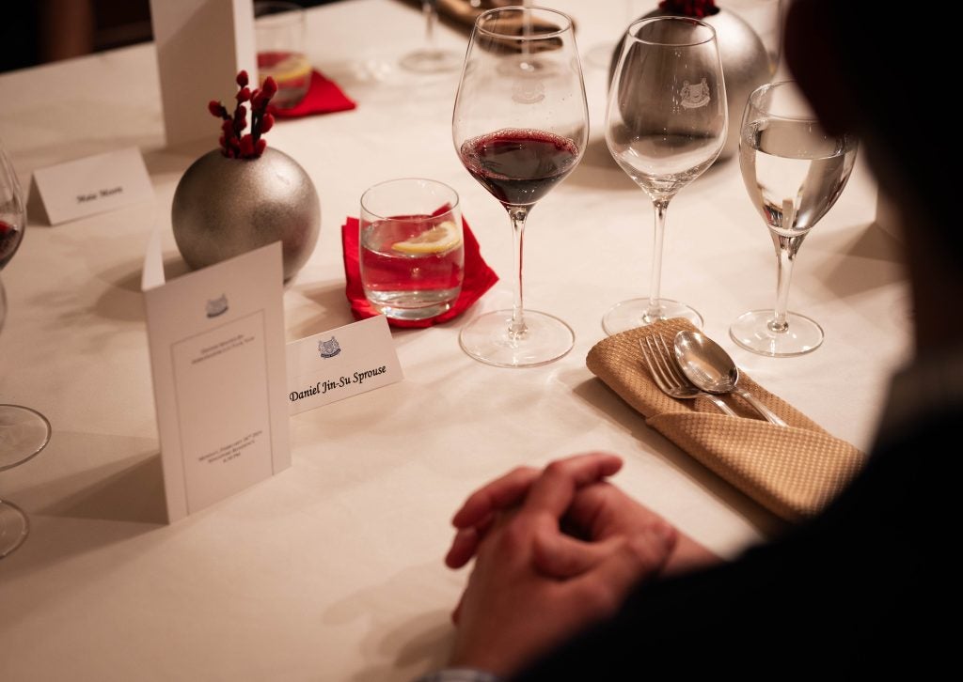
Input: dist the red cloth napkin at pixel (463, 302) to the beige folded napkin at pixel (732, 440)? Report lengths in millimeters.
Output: 263 mm.
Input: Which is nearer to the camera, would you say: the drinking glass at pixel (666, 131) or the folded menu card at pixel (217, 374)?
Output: The folded menu card.
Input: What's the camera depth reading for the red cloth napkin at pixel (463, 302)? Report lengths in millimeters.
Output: 1169 mm.
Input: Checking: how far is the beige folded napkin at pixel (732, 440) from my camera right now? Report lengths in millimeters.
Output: 989 mm.
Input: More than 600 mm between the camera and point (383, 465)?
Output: Yes.
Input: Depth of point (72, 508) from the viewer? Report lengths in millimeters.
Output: 980 mm.
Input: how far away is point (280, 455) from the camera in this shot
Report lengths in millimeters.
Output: 1001 mm.
